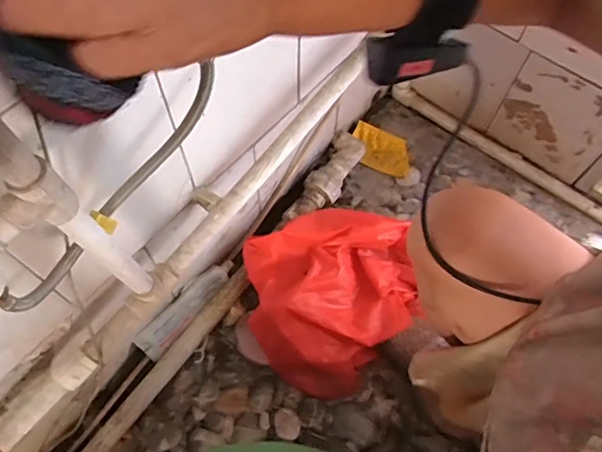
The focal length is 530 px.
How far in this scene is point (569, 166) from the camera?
37.62 inches

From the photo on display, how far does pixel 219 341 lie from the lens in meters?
0.879

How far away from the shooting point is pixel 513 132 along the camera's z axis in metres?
0.983

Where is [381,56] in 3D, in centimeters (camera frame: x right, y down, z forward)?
(5.5, -11.5, 36.3)

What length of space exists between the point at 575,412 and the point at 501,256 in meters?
0.216

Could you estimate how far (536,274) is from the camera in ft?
1.550

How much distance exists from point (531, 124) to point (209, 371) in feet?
2.256

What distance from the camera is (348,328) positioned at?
2.714 feet

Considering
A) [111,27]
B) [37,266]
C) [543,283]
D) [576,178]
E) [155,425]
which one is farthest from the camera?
[576,178]

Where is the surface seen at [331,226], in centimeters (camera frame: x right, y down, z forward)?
(4.8, 0.1, 84.3)

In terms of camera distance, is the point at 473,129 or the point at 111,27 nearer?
the point at 111,27

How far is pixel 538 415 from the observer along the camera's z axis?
297 millimetres

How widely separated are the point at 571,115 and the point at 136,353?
79.7cm

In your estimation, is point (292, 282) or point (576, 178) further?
point (576, 178)

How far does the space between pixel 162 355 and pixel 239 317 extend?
13.6 centimetres

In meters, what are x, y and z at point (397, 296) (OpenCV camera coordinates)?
(0.155, 0.114, 0.867)

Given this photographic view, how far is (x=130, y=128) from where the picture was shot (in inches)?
20.56

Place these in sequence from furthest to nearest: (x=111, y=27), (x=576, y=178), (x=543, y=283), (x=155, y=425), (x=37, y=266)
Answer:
(x=576, y=178)
(x=155, y=425)
(x=37, y=266)
(x=543, y=283)
(x=111, y=27)

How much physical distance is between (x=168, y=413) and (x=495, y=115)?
2.498ft

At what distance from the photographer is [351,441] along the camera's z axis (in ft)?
2.691

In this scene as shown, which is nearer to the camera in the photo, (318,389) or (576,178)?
(318,389)

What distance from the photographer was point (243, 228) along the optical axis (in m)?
0.913

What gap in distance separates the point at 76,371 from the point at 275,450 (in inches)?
10.10
